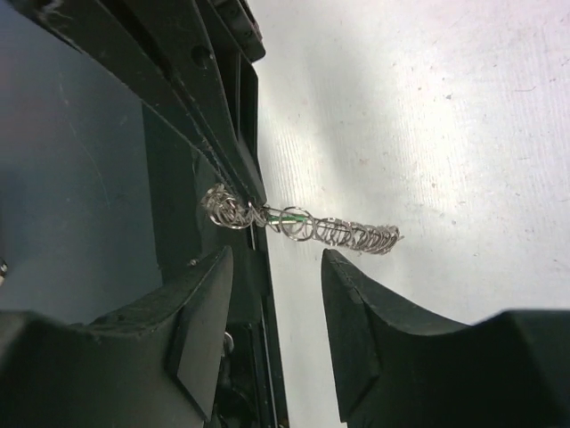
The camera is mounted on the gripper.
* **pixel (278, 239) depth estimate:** 42 centimetres
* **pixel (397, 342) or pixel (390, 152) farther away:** pixel (390, 152)
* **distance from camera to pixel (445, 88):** 37 centimetres
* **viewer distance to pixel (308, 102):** 41 centimetres
